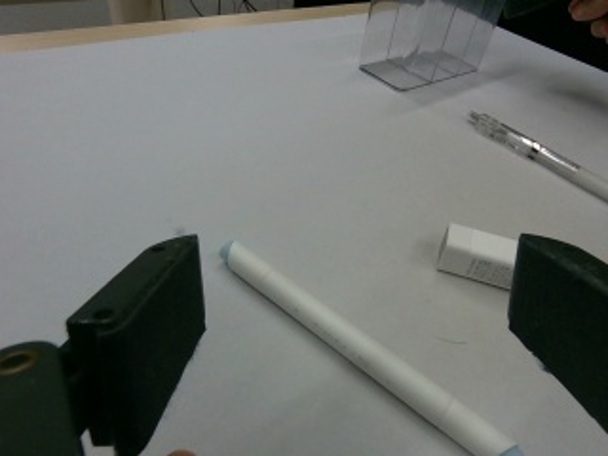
**Question:** The point at <257, 97> and the point at <487, 382>: distance? Give it in meters. A rough figure will do.
**Answer:** Approx. 0.26 meters

**Question:** The point at <322, 21> is how far from the point at <284, 152>? Give it in meters. A rough figure will do.
**Answer:** Approx. 0.29 meters

**Question:** For this image, determine the depth of the point at <487, 382>. Give it in meters. A rough figure will do.
**Answer:** Approx. 0.17 meters

**Question:** What's the distance from my viewpoint to the point at <97, 95>? Give it in meters. A rough figure will do.
**Answer:** Approx. 0.31 meters

**Question:** Which is closer to where the photo was taken from, the point at <284, 152> or the point at <257, 97>?
**Answer:** The point at <284, 152>

**Question:** Need depth of the point at <561, 94> from the camera. Give it in meters. A rough figure will do.
**Answer:** Approx. 0.41 meters

**Question:** What's the camera depth reading for the point at <192, 388>? Give it in meters. A rough figure will do.
**Answer:** Approx. 0.16 meters

**Question:** From the point at <192, 388>, how far is the point at <561, 94>? Give it in meters. A rough figure will do.
**Answer:** Approx. 0.44 meters

